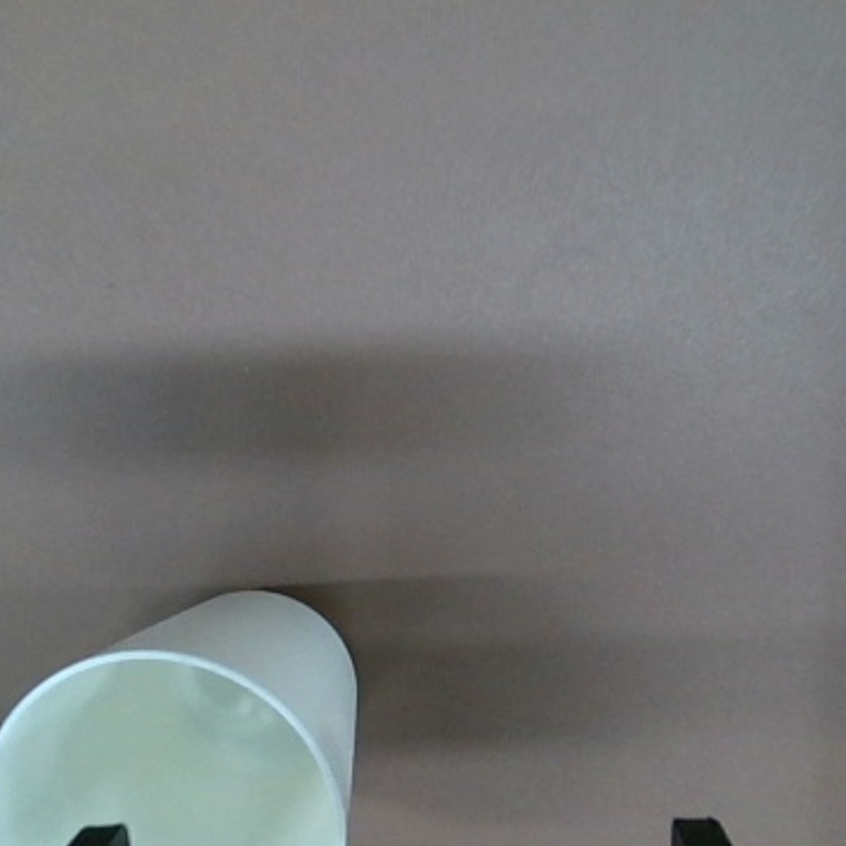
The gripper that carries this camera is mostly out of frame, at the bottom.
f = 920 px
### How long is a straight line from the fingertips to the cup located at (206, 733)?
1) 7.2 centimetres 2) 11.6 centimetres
2) 11.6 centimetres

